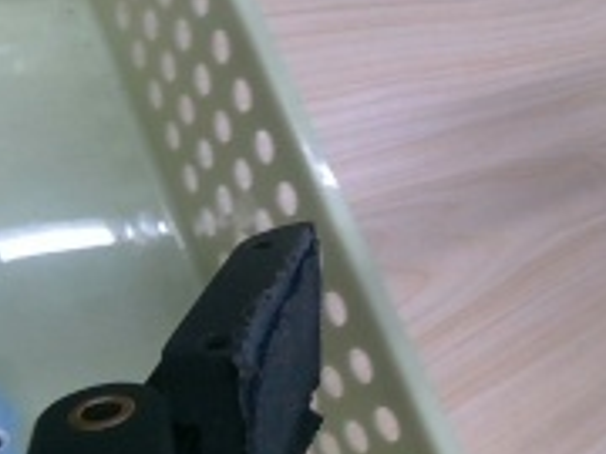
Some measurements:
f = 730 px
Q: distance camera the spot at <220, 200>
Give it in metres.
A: Close to 0.219 metres.
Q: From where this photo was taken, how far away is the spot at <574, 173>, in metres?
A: 0.328 metres or so.
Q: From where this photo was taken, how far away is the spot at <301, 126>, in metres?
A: Somewhere near 0.180 metres.
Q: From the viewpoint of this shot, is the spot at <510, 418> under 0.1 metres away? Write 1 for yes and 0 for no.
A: 0
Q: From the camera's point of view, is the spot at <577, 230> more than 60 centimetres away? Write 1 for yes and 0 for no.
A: 0
